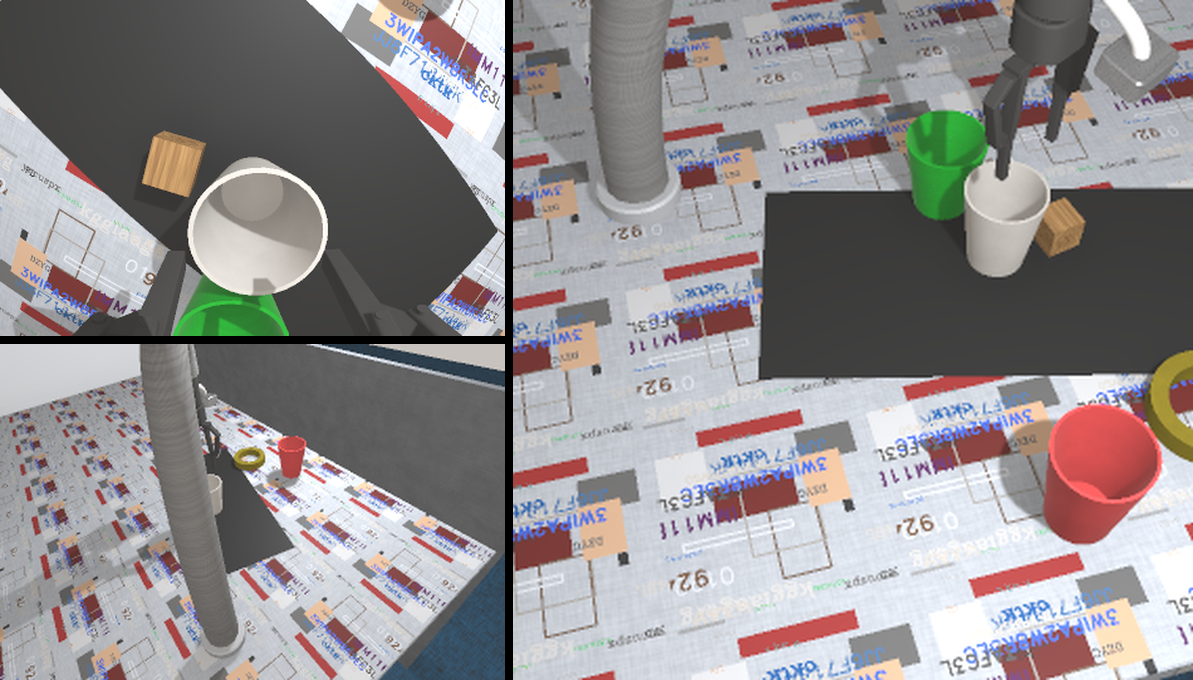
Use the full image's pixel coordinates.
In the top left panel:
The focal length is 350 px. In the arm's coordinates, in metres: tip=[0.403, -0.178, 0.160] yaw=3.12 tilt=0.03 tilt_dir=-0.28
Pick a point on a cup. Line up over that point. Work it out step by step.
Cup: at (257, 228)
Going straight down, the gripper lands at: (247, 180)
Gap right in the picture ≈ 0.009 m
Gap up in the picture ≈ -0.038 m
Picture right, in the arm's axes = (cos(yaw), sin(yaw)) = (cos(3.12), sin(3.12)) = (-1.000, 0.022)
Picture up, in the arm's axes = (-sin(yaw), cos(yaw)) = (-0.022, -1.000)
Move = gap right × picture right + gap up × picture up = 0.009 × (-1.000, 0.022) + (-0.038) × (-0.022, -1.000) = (-0.008, 0.038) m
Target = tip + move = (0.403, -0.178) + (-0.008, 0.038) = (0.395, -0.140) m
Distance to move = √((-0.008)² + 0.038²) = 0.039 m
Lined up before moving (within 0.02 m)? 0.039 ≥ 0.02, so no
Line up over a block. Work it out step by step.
Block: at (173, 163)
Going straight down, the gripper lands at: (247, 180)
Gap right in the picture ≈ -0.054 m
Gap up in the picture ≈ 0.020 m
Picture right, in the arm's axes = (cos(yaw), sin(yaw)) = (cos(3.12), sin(3.12)) = (-1.000, 0.022)
Picture up, in the arm's axes = (-sin(yaw), cos(yaw)) = (-0.022, -1.000)
Move = gap right × picture right + gap up × picture up = -0.054 × (-1.000, 0.022) + 0.020 × (-0.022, -1.000) = (0.054, -0.021) m
Target = tip + move = (0.403, -0.178) + (0.054, -0.021) = (0.457, -0.199) m
Distance to move = √(0.054² + (-0.021)²) = 0.058 m
Lined up before moving (within 0.02 m)? 0.058 ≥ 0.02, so no
